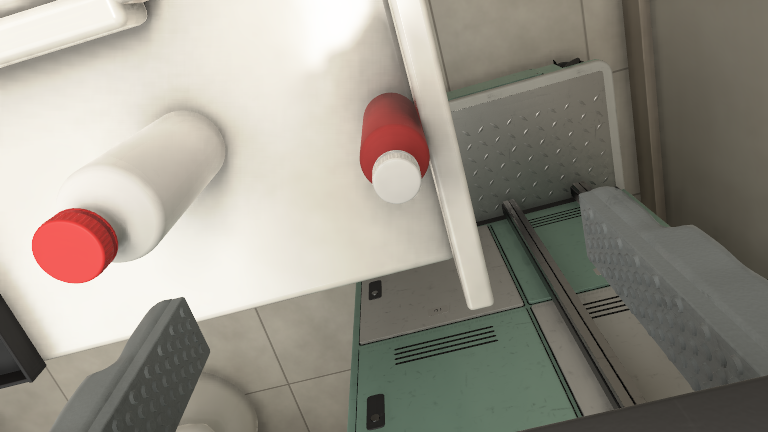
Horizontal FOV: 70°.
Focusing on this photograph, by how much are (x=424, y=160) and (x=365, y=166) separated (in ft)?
0.087

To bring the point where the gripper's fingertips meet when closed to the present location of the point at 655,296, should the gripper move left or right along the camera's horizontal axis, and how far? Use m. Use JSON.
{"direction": "right", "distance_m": 0.053}

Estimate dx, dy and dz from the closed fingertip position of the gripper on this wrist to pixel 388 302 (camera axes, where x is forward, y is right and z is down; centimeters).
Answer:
(77.2, 0.8, 13.0)

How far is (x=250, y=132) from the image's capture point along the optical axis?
0.321 m

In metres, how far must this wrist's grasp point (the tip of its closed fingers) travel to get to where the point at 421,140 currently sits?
0.104

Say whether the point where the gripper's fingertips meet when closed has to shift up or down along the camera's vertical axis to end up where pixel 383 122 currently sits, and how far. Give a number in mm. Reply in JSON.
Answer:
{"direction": "up", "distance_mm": 59}

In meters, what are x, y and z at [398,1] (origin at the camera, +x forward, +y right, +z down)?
(0.238, 0.006, -0.094)

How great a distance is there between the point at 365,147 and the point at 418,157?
2.4 cm

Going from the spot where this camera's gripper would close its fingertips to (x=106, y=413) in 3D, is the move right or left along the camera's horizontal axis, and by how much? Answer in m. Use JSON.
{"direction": "left", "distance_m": 0.057}

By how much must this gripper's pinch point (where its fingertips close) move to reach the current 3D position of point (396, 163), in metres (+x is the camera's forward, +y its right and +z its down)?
(0.063, 0.005, -0.038)

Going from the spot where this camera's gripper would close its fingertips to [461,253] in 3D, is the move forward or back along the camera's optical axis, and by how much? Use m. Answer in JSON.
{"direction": "forward", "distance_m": 0.136}

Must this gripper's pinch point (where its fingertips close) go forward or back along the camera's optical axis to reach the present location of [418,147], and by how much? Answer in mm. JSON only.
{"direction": "forward", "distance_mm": 88}

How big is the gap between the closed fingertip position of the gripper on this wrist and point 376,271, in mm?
208

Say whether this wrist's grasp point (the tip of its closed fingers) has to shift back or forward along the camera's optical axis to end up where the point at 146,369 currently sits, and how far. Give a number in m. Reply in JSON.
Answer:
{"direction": "back", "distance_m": 0.027}

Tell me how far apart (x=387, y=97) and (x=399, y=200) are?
96mm

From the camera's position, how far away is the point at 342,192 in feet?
1.105

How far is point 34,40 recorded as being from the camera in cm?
26.6

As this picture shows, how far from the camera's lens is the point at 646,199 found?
1254 mm

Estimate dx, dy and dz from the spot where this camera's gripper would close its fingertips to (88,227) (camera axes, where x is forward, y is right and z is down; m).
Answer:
(0.041, -0.105, -0.013)

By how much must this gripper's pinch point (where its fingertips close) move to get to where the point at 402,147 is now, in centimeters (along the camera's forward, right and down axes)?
(8.3, 0.8, -4.6)
